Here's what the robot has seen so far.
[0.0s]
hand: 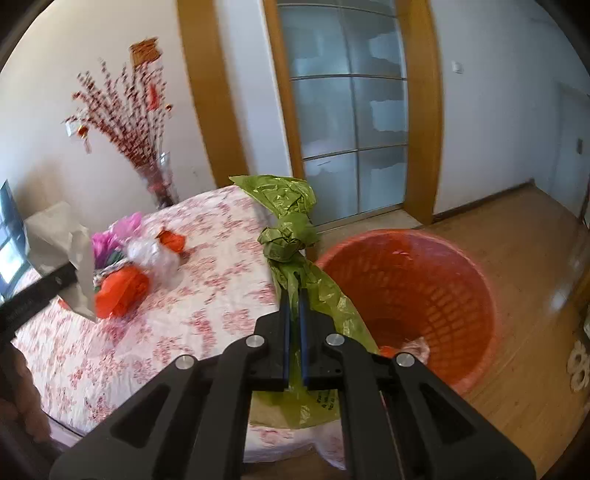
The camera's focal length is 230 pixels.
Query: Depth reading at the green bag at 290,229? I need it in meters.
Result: 0.13 metres
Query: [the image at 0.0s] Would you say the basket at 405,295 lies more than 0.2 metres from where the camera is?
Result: yep
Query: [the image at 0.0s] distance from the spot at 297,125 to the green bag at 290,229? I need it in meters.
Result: 0.95 metres
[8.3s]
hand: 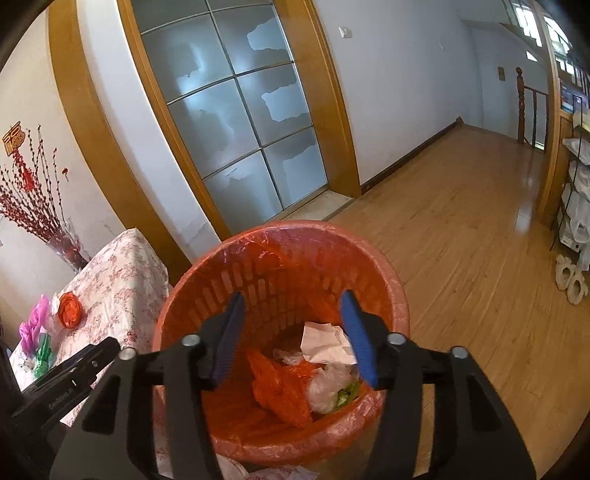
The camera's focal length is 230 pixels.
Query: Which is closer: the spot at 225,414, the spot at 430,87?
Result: the spot at 225,414
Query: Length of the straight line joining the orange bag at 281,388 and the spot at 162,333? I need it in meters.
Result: 0.21 metres
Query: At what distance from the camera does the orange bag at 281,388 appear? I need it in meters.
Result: 0.31 metres
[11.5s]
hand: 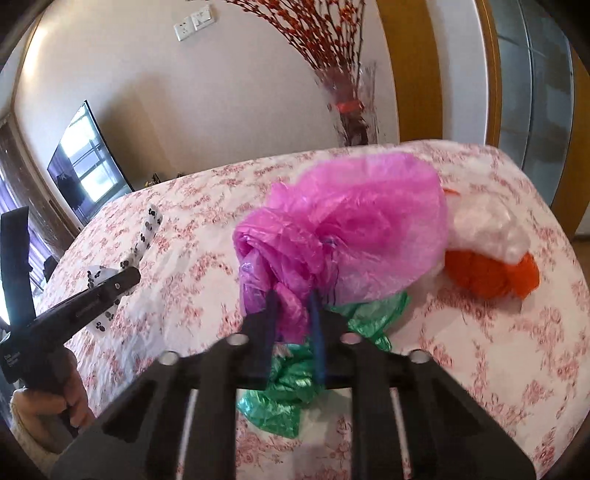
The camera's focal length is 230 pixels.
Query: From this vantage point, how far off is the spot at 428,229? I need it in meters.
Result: 0.11 metres
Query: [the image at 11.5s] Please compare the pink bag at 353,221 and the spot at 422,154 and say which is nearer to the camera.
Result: the pink bag at 353,221
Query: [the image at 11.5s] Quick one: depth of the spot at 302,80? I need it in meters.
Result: 0.61 metres
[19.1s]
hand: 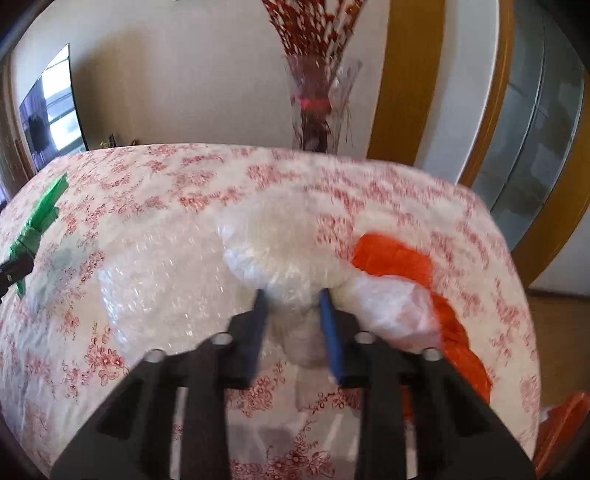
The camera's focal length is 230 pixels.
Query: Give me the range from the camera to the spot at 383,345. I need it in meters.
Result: 0.07 metres
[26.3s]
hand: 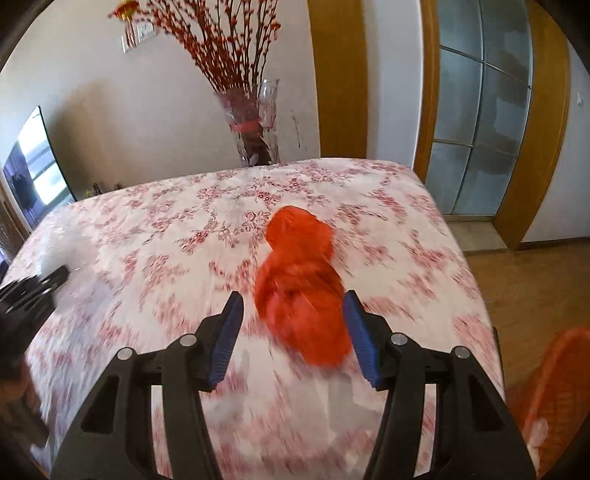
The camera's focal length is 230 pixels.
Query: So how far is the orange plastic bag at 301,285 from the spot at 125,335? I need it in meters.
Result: 0.19 metres
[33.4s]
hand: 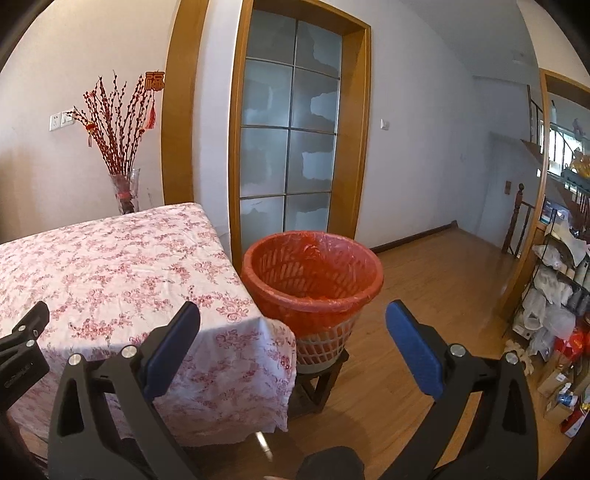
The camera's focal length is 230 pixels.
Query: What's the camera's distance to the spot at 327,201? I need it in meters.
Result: 2.00 metres
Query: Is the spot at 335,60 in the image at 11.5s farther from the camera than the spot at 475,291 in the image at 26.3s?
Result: yep
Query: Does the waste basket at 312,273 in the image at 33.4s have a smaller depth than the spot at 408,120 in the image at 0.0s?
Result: yep
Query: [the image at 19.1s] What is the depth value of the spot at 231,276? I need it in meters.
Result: 0.16 metres
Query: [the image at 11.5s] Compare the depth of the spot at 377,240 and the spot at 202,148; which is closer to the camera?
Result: the spot at 377,240
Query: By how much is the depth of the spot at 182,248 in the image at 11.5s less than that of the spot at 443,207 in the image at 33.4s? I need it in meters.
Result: 2.48 metres
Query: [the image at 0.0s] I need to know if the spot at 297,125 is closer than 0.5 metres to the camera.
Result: nope
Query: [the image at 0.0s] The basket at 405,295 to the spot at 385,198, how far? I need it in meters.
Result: 1.47 metres
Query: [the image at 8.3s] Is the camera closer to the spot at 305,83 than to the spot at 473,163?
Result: yep
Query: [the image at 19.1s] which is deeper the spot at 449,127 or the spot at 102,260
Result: the spot at 449,127
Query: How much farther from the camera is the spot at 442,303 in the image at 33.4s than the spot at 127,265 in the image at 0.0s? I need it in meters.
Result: 1.17 metres
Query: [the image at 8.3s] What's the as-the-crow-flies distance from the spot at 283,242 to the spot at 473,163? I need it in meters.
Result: 2.39 metres
